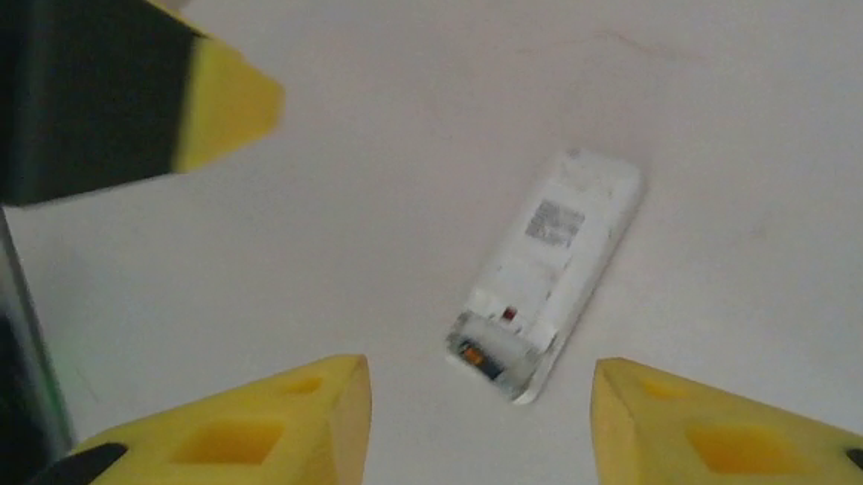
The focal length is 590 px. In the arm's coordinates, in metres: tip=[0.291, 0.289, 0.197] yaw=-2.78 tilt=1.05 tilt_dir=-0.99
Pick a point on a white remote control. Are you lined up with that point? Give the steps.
White remote control: pixel (530, 295)
Spot straight below the gripper: (638, 471)
Gap right in the image ≈ -0.038 m
Gap up in the image ≈ 0.074 m
Image right, in the arm's axes = (cos(yaw), sin(yaw)) = (cos(-2.78), sin(-2.78)) = (-0.935, -0.354)
Image up, in the arm's axes = (-sin(yaw), cos(yaw)) = (0.354, -0.935)
Move = gap right · image right + gap up · image up = -0.038 · (-0.935, -0.354) + 0.074 · (0.354, -0.935) = (0.062, -0.056) m
New position = tip + move = (0.291, 0.289) + (0.062, -0.056) = (0.353, 0.233) m
Distance to move = √(0.062² + (-0.056)²) = 0.084 m
Lined up (within 0.02 m)? 0.084 ≥ 0.02, so no
